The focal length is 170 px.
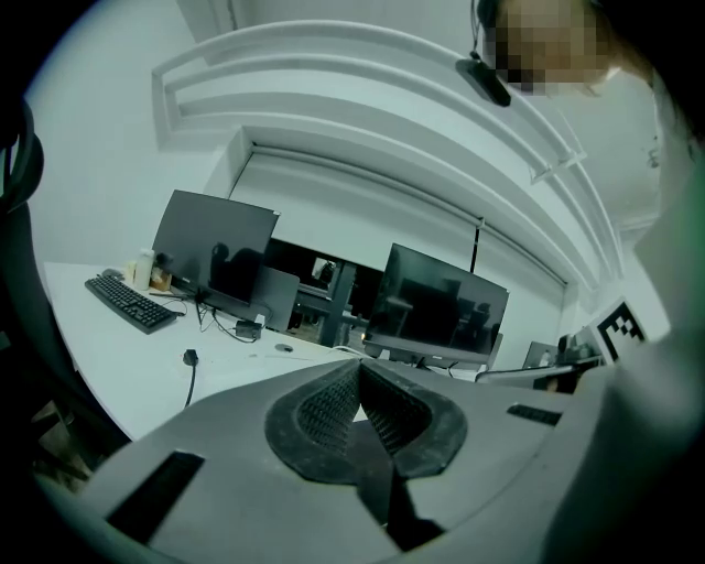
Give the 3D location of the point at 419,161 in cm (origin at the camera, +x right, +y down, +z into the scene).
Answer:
(35.6, -65.7, 76.4)

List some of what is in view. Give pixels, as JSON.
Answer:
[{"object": "keyboard", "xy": [131, 303]}]

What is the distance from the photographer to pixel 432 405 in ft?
0.164

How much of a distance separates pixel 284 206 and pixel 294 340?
2.455ft

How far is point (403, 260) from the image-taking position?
535 millimetres

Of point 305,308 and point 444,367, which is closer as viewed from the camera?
point 444,367

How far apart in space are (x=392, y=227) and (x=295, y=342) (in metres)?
0.802

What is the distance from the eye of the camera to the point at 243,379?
30.7 centimetres

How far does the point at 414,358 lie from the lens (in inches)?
26.72

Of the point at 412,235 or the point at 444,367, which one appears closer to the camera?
the point at 444,367

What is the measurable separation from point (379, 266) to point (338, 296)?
0.297 metres

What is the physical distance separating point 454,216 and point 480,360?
909 mm

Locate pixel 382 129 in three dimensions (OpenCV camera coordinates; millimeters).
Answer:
(162, -863, 745)

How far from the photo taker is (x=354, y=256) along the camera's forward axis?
0.930 metres

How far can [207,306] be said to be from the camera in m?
0.573

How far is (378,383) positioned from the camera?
84mm

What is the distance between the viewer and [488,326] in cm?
58.0

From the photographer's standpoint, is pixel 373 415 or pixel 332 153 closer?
pixel 373 415
